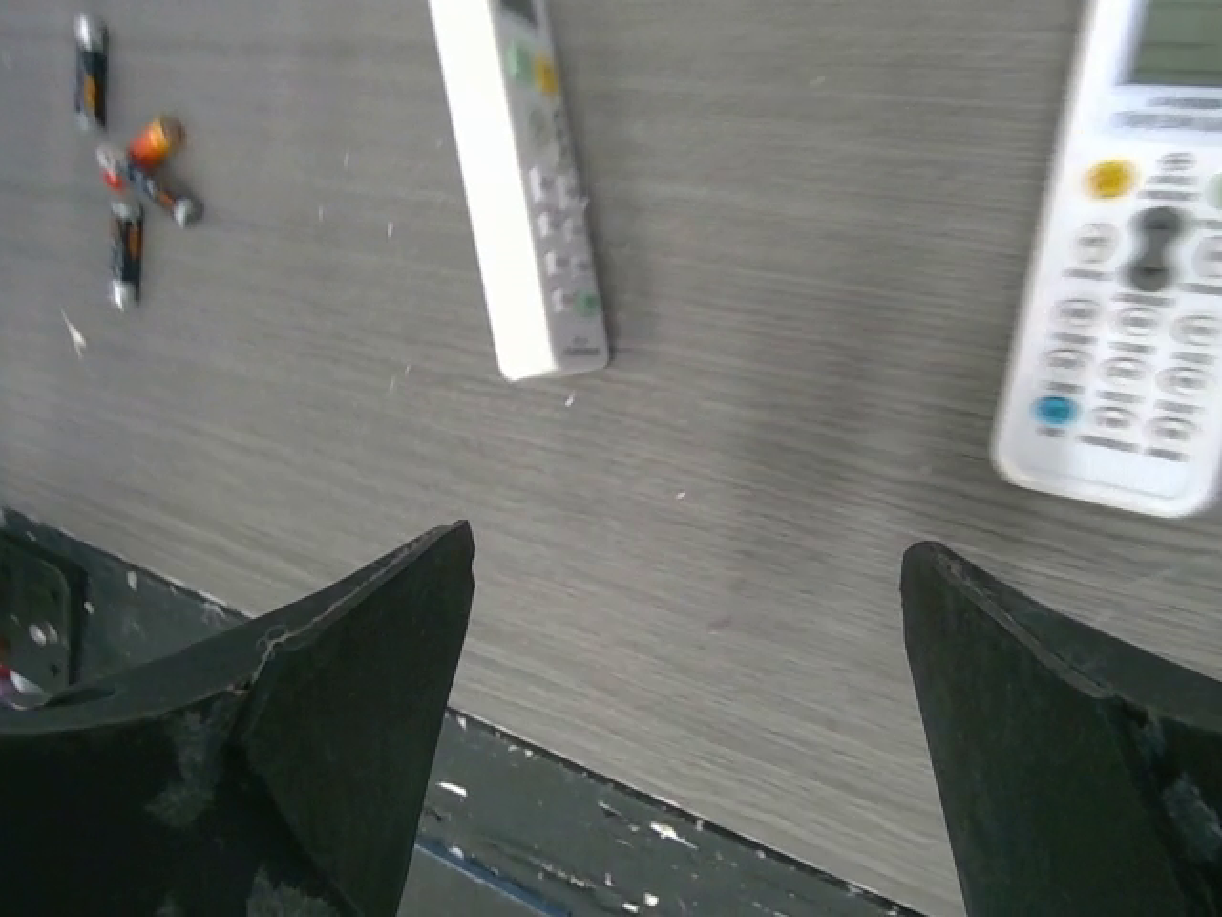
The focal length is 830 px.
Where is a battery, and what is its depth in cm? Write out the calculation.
Position in the image: (125, 209)
Endpoints: (125, 308), (127, 201)
Apparent size = sqrt((127 - 125)^2 + (308 - 201)^2) = 107 px
Actual size: about 4.5 cm
Distance from the camera = focal length * actual size / apparent size = 830 * 4.5 / 107 = 34.9 cm
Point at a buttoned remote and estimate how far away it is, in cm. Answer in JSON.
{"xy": [1203, 75], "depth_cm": 17.1}
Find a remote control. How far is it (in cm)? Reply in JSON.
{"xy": [495, 39], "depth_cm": 22.7}
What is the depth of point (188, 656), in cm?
8.9
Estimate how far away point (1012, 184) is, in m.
0.210
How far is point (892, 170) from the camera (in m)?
0.222
